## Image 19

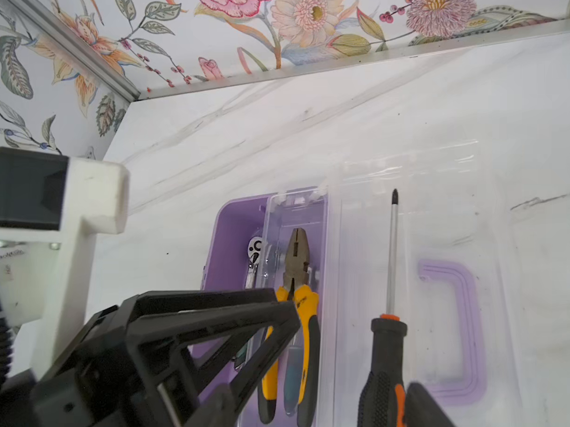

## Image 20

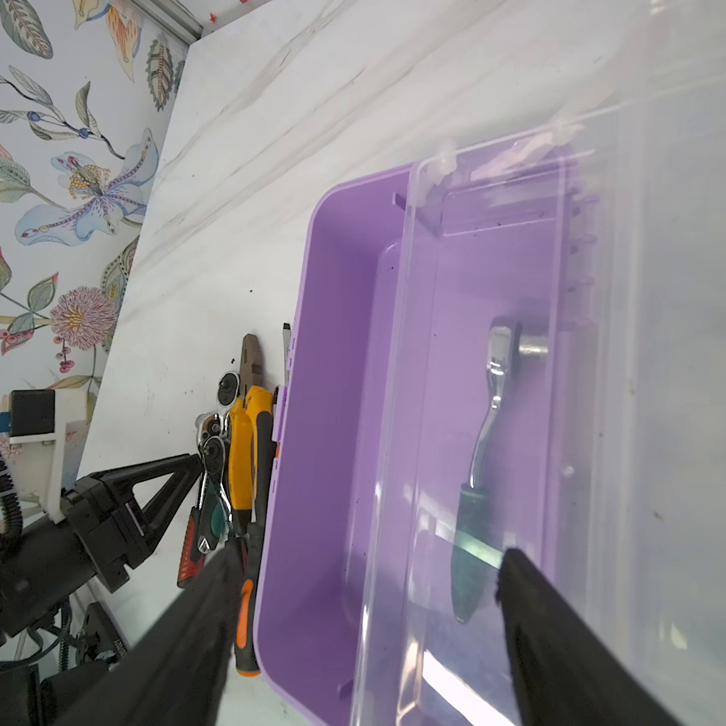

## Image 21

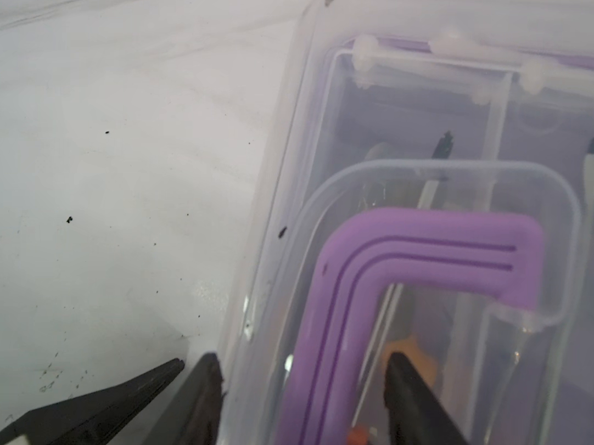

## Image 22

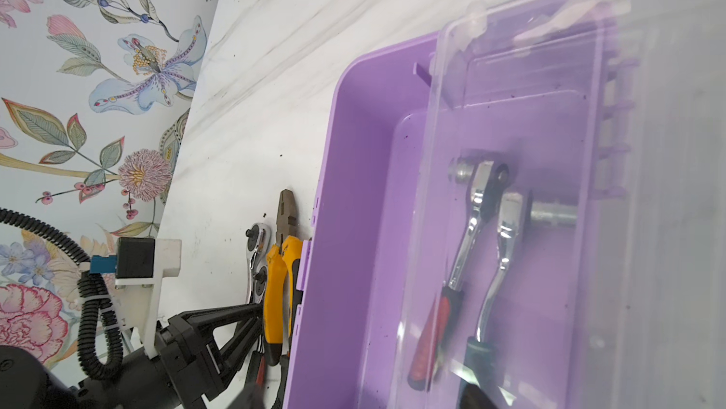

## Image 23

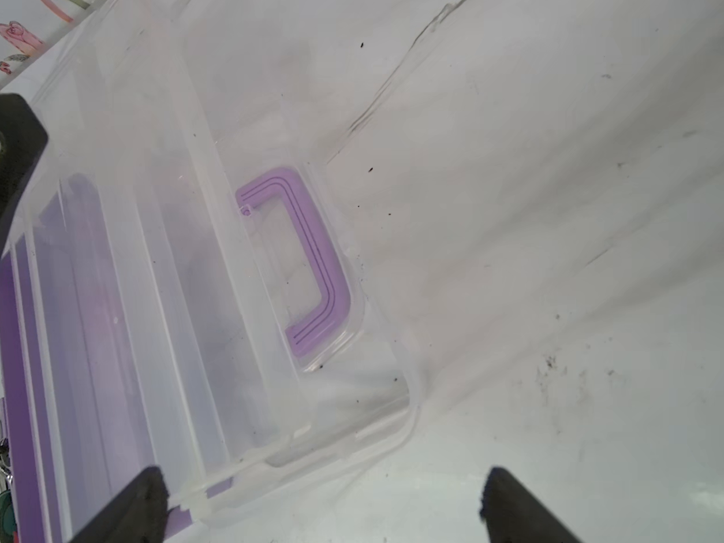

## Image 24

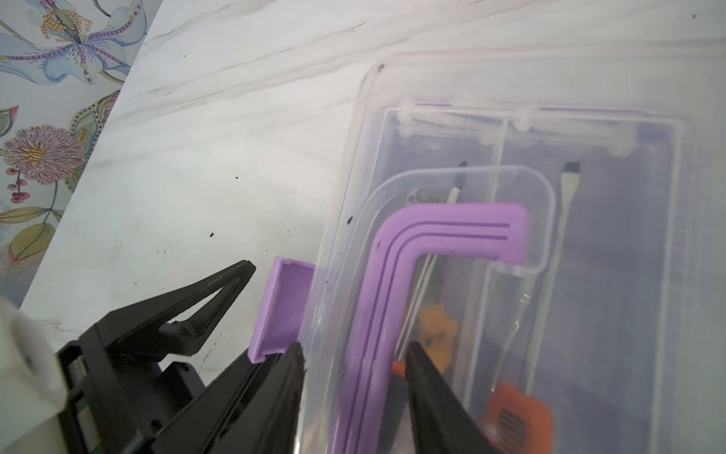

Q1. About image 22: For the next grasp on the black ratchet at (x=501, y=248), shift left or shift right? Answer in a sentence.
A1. The black ratchet at (x=501, y=248) lies to the gripper's right.

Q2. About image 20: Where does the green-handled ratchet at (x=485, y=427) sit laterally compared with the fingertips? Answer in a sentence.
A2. The horizontal offset in the image from the tool tip to the green-handled ratchet at (x=485, y=427) is 6.8 centimetres to the right.

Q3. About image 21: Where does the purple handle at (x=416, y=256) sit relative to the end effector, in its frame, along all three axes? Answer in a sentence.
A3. In the end effector's own frame, reaching the purple handle at (x=416, y=256) takes a move of 3.1 centimetres to the right, 2.6 centimetres up and 1.3 centimetres forward.

